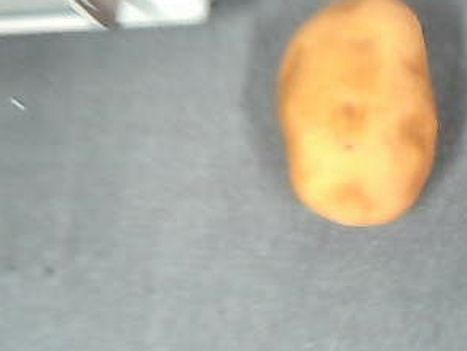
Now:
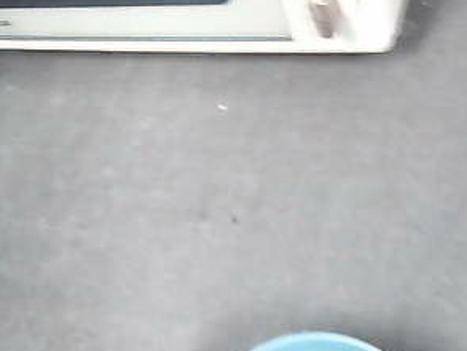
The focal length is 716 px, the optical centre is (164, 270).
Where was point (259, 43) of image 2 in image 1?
[40, 20]
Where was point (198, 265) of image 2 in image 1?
[10, 337]
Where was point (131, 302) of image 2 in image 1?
out of view
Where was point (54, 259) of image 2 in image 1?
out of view
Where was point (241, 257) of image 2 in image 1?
[60, 324]
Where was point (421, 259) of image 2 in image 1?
[278, 317]
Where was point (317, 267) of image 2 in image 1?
[152, 333]
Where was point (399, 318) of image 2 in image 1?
out of view
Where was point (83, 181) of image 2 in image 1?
out of view
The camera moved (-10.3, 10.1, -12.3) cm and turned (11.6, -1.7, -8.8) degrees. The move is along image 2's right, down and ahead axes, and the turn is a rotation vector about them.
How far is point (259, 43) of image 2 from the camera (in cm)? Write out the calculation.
In image 1: (40, 20)
Lens distortion: small
Corrected for the turn = (40, 20) rotated by (-11.6, 1.7, 8.8) degrees = (94, 161)
Disparity in x = 94 - 259 = -165 px
Pixels from centre = 94 - 164 = -70 px
Depth = (focal length * move right - pixels from centre * move ahead) / disparity = (716 * (-10.3) - (-70) * (-12.3)) / (-165) = (-7374.8 - 861) / (-165) = -8235.8 / (-165) = 49.9 cm
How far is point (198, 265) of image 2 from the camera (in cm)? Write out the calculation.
In image 1: (10, 337)
Lens distortion: small
Corrected for the turn = (10, 337) rotated by (-11.6, 1.7, 8.8) degrees = (7, 463)
Disparity in y = 463 - 265 = 198 px
Pixels from centre = 463 - 270 = 193 px
Depth = (focal length * move down - pixels from centre * move ahead) / disparity = (716 * 10.1 - 193 * (-12.3)) / 198 = (7231.6 - (-2373.9)) / 198 = 9605.5 / 198 = 48.5 cm
